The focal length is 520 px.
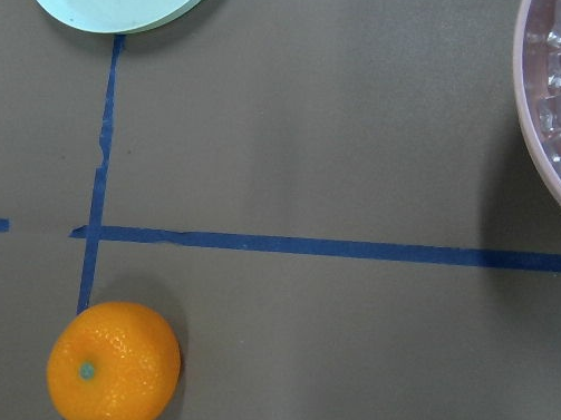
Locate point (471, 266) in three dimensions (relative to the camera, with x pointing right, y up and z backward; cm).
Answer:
(10.9, -3.2, -29.4)

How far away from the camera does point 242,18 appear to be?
352 millimetres

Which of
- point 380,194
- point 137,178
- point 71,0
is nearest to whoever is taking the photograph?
point 380,194

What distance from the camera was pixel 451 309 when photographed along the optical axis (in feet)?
0.97

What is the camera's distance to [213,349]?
33.1cm

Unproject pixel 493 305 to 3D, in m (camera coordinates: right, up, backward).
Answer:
(0.119, -0.054, -0.288)

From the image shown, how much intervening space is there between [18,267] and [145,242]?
0.339ft

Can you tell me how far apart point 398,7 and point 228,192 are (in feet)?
0.53

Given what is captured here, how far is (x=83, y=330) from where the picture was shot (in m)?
0.30

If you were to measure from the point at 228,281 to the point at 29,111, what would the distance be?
0.677ft

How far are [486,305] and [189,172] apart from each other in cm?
20.4

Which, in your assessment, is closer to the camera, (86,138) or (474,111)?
(474,111)

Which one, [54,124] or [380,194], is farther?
[54,124]

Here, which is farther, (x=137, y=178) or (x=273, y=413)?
(x=137, y=178)

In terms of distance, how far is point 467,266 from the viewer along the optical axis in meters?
0.29

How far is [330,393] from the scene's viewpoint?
0.31 metres

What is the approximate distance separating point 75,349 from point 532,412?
10.01 inches

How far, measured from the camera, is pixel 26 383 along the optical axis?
0.37m

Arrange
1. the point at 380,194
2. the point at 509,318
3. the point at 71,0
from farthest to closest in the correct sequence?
1. the point at 71,0
2. the point at 380,194
3. the point at 509,318

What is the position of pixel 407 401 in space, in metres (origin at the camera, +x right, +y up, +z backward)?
(0.072, -0.109, -0.296)

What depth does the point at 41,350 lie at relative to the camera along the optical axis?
0.37 metres

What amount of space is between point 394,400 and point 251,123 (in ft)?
0.63

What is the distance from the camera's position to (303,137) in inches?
13.01
